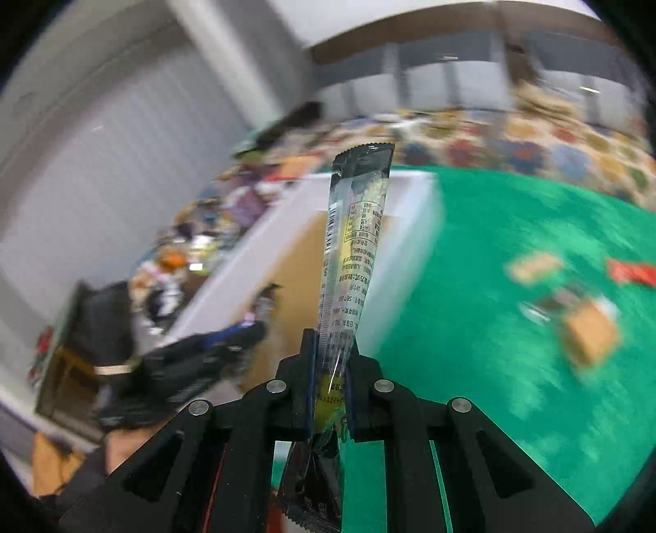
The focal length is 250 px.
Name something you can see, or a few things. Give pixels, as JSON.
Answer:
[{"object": "long clear snack stick packet", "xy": [353, 254]}]

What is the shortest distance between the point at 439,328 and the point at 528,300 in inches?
5.70

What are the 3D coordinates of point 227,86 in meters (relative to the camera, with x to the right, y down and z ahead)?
(-0.790, -1.506, 1.534)

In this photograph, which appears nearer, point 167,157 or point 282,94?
point 282,94

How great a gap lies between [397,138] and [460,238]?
72.0 centimetres

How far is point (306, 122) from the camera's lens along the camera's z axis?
1573 millimetres

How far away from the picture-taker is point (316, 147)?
48.90 inches

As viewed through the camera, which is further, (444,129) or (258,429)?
(444,129)

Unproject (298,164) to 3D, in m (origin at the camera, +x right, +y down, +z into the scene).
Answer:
(-0.122, -0.494, 1.089)

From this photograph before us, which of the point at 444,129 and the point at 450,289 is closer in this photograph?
the point at 450,289

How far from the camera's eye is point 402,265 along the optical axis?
0.390 meters

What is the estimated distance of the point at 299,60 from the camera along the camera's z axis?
1.379 meters

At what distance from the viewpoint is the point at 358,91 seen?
1179 millimetres

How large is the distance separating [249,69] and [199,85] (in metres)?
0.936

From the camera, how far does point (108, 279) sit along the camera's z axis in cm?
203.6

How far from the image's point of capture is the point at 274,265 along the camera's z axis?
0.596 meters

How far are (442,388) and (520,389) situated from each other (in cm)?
10.7

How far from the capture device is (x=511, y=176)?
427 mm
